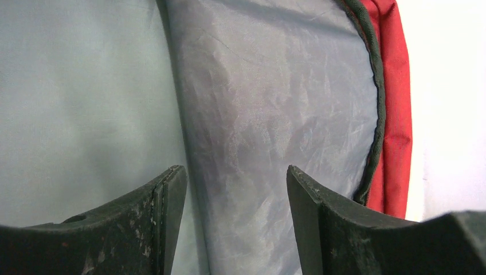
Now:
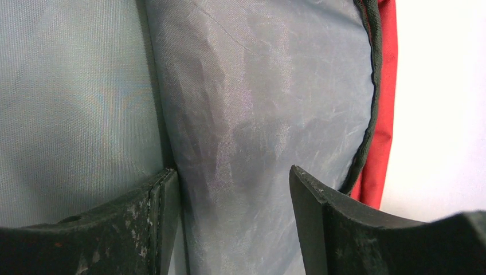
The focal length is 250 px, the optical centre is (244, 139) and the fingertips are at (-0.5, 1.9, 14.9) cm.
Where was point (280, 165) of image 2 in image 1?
[284, 157]
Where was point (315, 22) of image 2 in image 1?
[306, 35]
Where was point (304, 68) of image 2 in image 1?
[297, 73]
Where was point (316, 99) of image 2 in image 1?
[312, 99]
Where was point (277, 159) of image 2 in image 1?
[282, 153]
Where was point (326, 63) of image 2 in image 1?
[319, 68]
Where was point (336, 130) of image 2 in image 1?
[339, 128]
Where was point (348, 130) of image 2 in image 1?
[352, 129]
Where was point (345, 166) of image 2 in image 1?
[359, 166]
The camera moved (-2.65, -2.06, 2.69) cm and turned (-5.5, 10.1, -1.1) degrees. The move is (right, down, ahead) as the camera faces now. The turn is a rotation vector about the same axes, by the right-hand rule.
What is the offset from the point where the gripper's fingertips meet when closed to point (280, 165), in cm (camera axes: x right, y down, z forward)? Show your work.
Same point in image 1: (284, 157)
Lens distortion: small
Corrected for the turn = (284, 157) rotated by (5.5, -10.1, 1.1) degrees = (239, 133)
Disparity in x = 239 - 280 = -41 px
Pixels from centre = 239 - 244 = -5 px
Depth = (focal length * move right - pixels from centre * move ahead) / disparity = (250 * (-2.65) - (-5) * 2.69) / (-41) = (-662.5 - (-13.45)) / (-41) = -649.05 / (-41) = 15.8 cm
Right of the camera = (x - centre x) * depth / focal length = (280 - 244) * 15.8 / 250 = 2.3 cm
Down from the camera = (y - centre y) * depth / focal length = (165 - 139) * 15.8 / 250 = 1.6 cm
Offset = (right, down, depth) - fingertips = (2.3, 1.6, 15.8) - (-0.5, 1.9, 14.9) = (2.8, -0.3, 0.9) cm
Is that point where the fingertips would close? maybe
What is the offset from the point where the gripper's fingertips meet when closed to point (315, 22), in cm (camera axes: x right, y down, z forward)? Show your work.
Same point in image 1: (306, 35)
Lens distortion: small
Corrected for the turn = (306, 35) rotated by (5.5, -10.1, 1.1) degrees = (265, 10)
Disparity in x = 265 - 315 = -50 px
Pixels from centre = 265 - 244 = 21 px
Depth = (focal length * move right - pixels from centre * move ahead) / disparity = (250 * (-2.65) - 21 * 2.69) / (-50) = (-662.5 - 56.49) / (-50) = -718.99 / (-50) = 14.4 cm
Right of the camera = (x - centre x) * depth / focal length = (315 - 244) * 14.4 / 250 = 4.1 cm
Down from the camera = (y - centre y) * depth / focal length = (22 - 139) * 14.4 / 250 = -6.7 cm
Offset = (right, down, depth) - fingertips = (4.1, -6.7, 14.4) - (-0.5, 1.9, 14.9) = (4.6, -8.6, -0.5) cm
Is that point where the fingertips would close? no
